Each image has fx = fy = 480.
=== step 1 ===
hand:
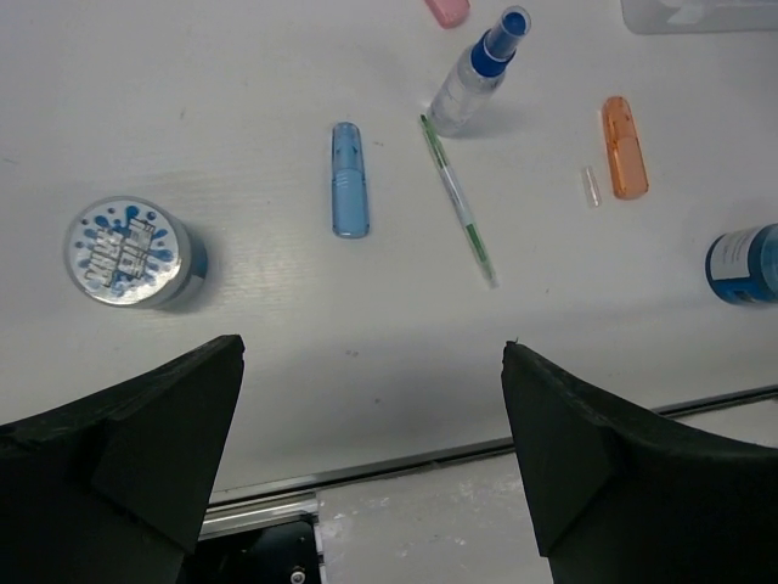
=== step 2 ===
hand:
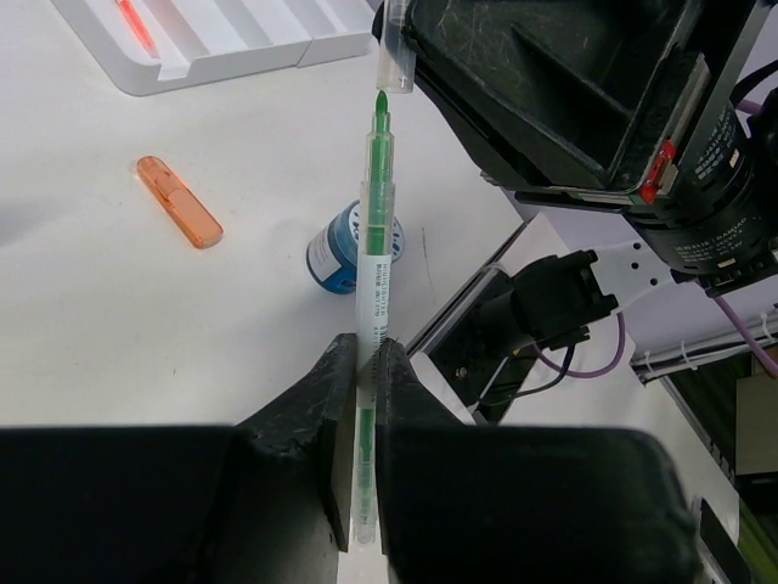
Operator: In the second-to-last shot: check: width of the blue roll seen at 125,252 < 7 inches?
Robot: Yes
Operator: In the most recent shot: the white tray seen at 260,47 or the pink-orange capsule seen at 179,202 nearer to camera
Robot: The pink-orange capsule
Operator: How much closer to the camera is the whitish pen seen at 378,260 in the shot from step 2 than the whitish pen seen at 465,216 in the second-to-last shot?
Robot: 9.4 inches
